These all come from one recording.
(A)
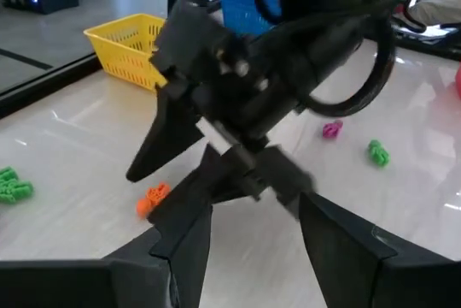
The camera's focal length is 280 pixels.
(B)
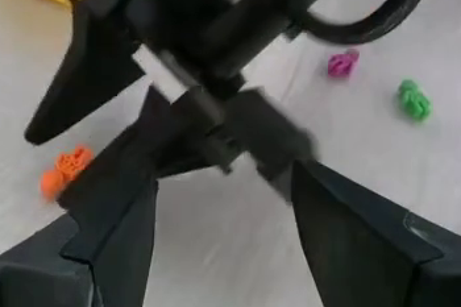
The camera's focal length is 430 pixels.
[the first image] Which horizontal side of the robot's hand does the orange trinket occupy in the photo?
left
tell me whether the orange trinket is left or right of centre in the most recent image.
left
